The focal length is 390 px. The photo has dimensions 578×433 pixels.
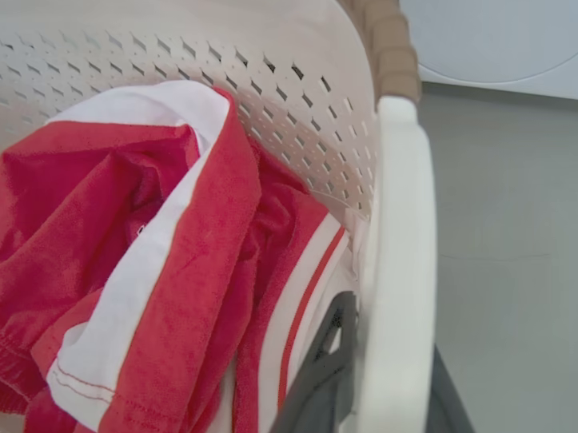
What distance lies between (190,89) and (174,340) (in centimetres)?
8.9

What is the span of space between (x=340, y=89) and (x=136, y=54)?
91 millimetres

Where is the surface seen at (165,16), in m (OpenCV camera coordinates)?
(-0.044, -0.073, 0.165)

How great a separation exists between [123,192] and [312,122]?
0.079m

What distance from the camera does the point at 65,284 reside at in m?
0.166

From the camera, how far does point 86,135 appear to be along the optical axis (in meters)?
0.169

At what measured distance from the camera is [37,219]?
17.3 centimetres

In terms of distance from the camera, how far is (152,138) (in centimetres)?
16.2

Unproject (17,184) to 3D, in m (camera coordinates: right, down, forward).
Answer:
(-0.102, -0.011, 0.174)

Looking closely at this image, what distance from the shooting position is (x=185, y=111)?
0.501 ft

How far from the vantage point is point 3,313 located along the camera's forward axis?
0.168m

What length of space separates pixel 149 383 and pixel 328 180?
0.103m

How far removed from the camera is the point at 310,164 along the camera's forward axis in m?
0.177

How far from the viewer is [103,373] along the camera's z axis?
4.24 inches

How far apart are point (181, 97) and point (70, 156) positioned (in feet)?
0.172

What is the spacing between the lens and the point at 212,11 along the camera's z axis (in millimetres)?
154

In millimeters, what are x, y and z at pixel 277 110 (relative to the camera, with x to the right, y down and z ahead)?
(-4, -42, 169)

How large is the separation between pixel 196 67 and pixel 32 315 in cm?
11.5
